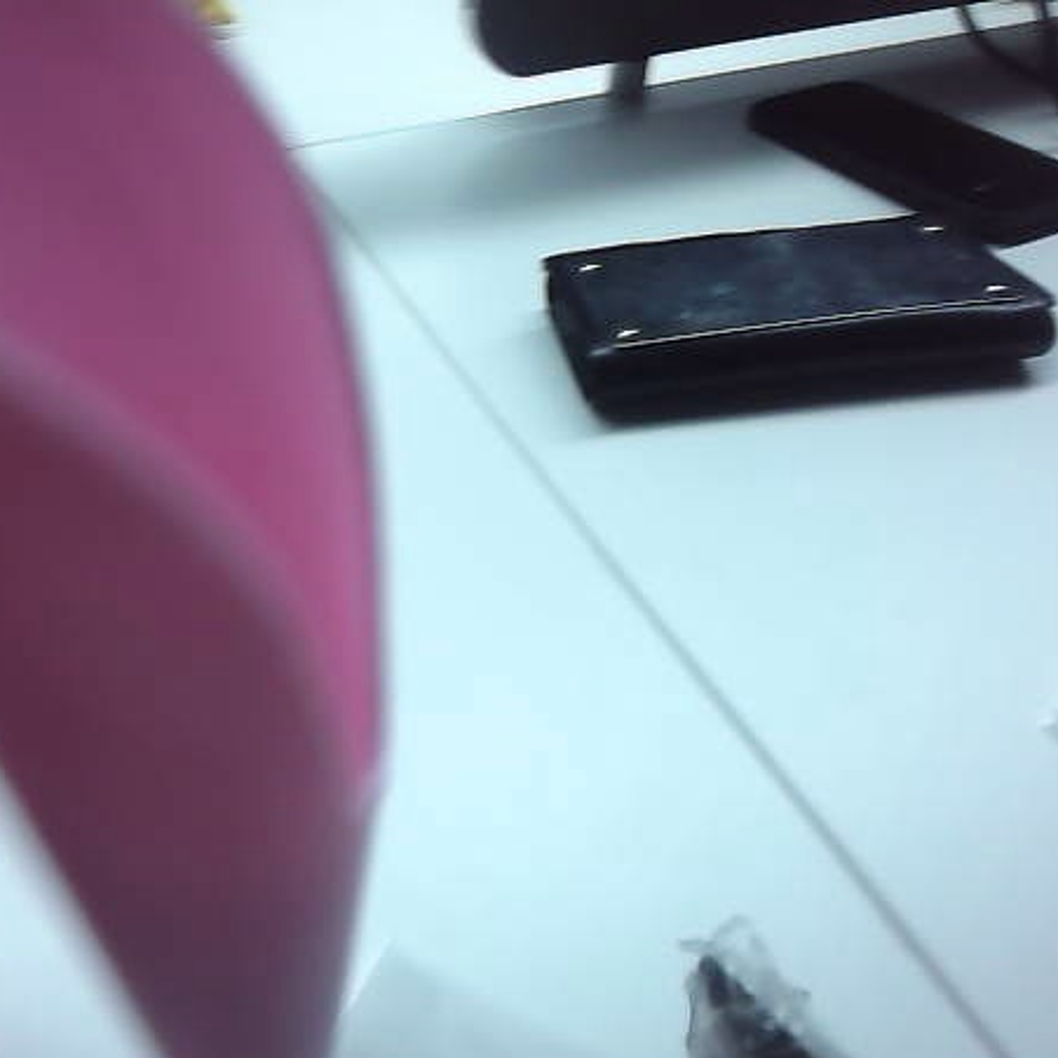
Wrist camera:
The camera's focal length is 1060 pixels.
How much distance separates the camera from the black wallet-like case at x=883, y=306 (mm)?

~379 mm.

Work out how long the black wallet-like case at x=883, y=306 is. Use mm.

~172 mm.

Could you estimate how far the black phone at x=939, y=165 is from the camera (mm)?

~502 mm.

